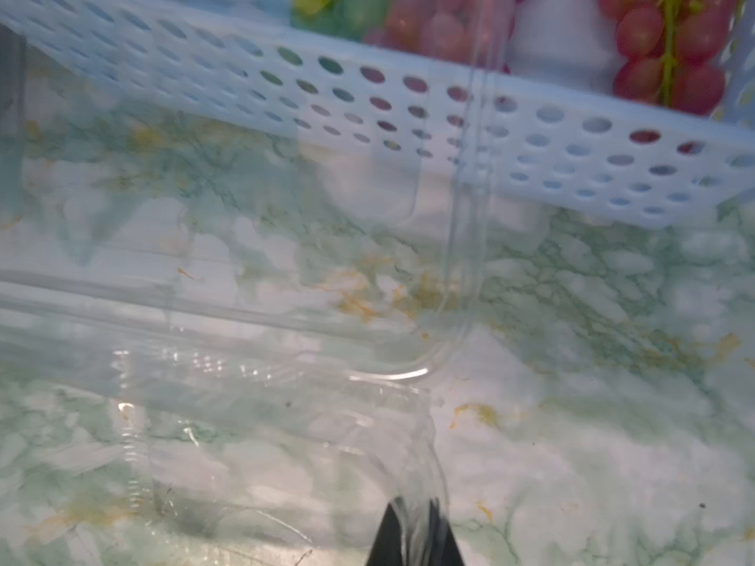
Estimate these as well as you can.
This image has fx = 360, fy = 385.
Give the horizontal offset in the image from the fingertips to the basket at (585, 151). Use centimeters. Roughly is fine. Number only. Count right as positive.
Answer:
6
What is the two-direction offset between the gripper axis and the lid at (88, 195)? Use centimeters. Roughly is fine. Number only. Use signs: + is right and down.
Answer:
-18, -5
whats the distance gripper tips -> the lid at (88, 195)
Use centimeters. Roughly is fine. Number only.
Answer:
23
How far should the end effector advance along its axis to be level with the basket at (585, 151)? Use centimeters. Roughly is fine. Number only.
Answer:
8
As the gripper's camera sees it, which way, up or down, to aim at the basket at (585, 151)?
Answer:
up
